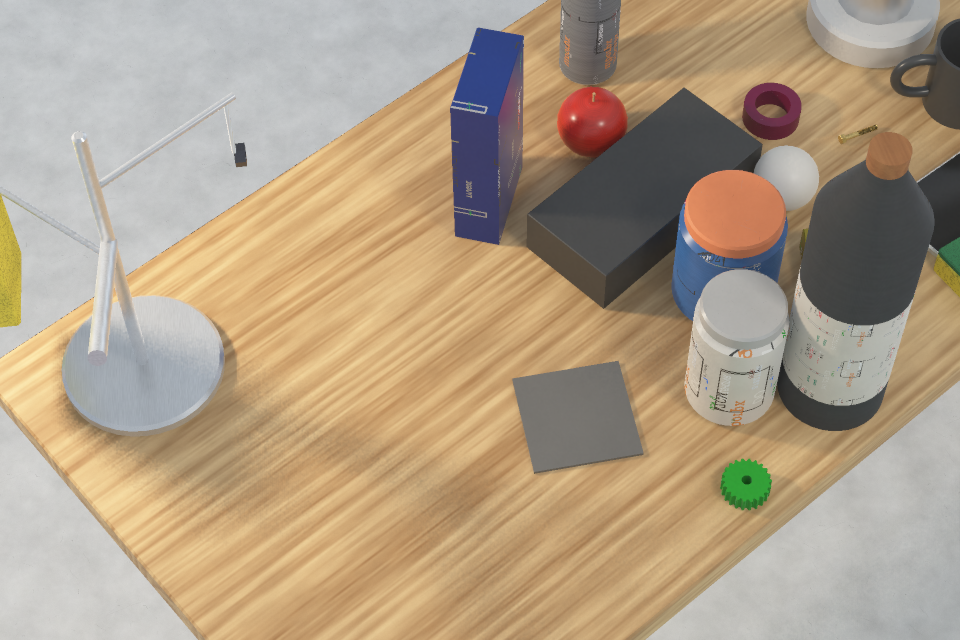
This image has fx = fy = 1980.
Give me the range from the camera to the box at (x=487, y=135). Use m. Answer in a sentence. Answer: Its depth is about 1.60 m.
the depth at the tile at (x=577, y=417) in m? Answer in a sentence. Answer: It's 1.62 m away.
Between the bolt at (x=856, y=134) and pixel (x=819, y=267), which is further from where the shot was taken? Tell me briefly. Answer: the bolt at (x=856, y=134)
So how far away from us is pixel (x=899, y=492) in this picture in m? Answer in a sentence. Answer: It's roughly 2.43 m from the lens.
